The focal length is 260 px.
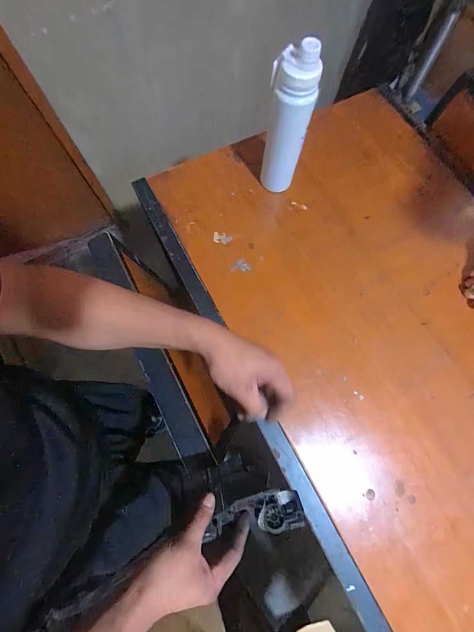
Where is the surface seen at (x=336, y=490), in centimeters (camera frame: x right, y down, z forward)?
(18.1, 31.9, 47.8)

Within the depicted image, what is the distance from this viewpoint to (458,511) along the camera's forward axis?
1.586 feet

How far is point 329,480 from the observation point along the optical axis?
0.48 meters

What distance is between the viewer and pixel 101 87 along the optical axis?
713 mm

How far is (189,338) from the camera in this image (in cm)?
29.7

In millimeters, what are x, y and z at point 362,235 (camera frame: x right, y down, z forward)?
(299, -192, 624)

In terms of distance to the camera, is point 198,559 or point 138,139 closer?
point 198,559

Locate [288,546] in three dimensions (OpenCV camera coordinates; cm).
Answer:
(21.9, 98.2, 111.8)

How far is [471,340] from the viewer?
584 mm

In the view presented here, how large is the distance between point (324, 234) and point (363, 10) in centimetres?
239.7

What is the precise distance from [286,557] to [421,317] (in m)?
1.15

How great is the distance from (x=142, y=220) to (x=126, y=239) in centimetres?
6.2

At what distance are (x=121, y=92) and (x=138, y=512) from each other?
0.99 metres

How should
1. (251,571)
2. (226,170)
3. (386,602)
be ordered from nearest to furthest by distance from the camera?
(386,602) < (226,170) < (251,571)

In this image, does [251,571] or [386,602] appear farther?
[251,571]

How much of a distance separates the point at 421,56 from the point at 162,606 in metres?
2.77

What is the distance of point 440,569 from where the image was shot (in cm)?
45.6

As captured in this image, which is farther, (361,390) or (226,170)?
(226,170)

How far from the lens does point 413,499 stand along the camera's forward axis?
478mm

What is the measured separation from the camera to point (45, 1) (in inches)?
19.80

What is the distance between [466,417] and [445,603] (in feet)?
1.03

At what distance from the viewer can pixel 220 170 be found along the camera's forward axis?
2.276 feet

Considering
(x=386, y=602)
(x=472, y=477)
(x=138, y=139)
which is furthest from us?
(x=138, y=139)
